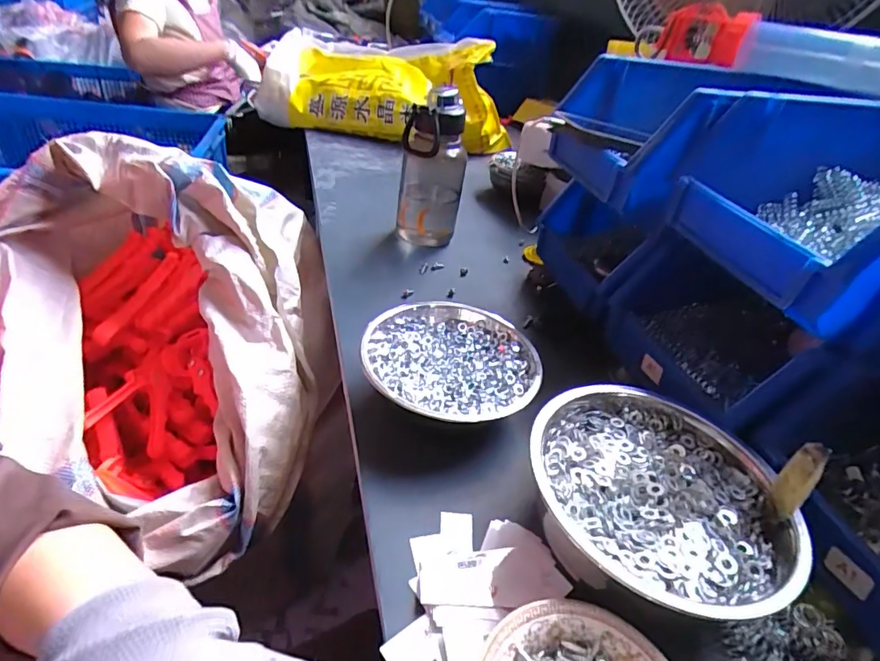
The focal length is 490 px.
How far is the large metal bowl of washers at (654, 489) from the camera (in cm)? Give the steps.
Opposite edges: (530, 444), (812, 570)
Physical size ≈ 23.6 cm
Size in pixels = sqrt((812 - 530)^2 + (570 - 444)^2) = 309 px
Distance from the camera = focal length * physical size / size in pixels = 490 * 23.6 / 309 = 37.4 cm
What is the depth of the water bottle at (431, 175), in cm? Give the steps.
Opposite edges: (439, 86), (428, 247)
Physical size ≈ 23.9 cm
Size in pixels = sqrt((439 - 428)^2 + (247 - 86)^2) = 161 px
Distance from the camera = focal length * physical size / size in pixels = 490 * 23.9 / 161 = 72.7 cm
